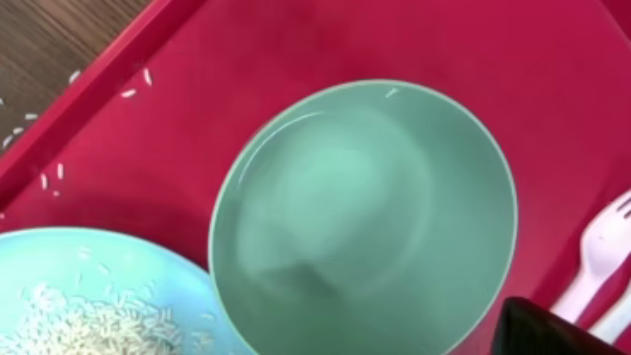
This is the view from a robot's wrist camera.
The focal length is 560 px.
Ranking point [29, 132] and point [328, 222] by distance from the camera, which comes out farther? Point [328, 222]
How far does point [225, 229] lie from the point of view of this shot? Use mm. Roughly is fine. 223 mm
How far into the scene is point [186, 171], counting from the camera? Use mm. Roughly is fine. 233 mm
